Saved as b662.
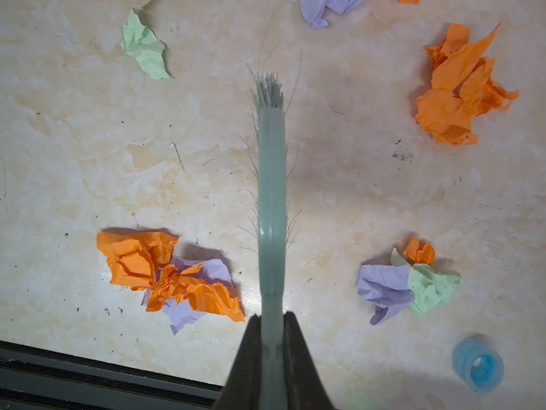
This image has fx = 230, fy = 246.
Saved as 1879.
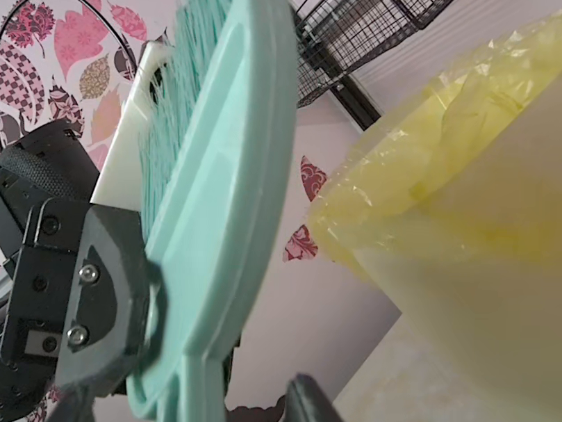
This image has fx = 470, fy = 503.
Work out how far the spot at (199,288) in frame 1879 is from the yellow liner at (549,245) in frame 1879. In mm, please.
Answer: Straight line: 277 mm.
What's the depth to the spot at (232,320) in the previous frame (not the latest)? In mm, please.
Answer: Roughly 269 mm from the viewpoint.
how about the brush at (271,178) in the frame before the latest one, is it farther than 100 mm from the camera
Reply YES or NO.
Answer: NO
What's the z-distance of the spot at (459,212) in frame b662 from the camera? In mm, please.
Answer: 284 mm, roughly.
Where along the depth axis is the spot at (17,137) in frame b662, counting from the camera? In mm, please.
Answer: 243 mm, roughly.
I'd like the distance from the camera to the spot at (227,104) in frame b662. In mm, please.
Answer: It's roughly 258 mm from the lens.
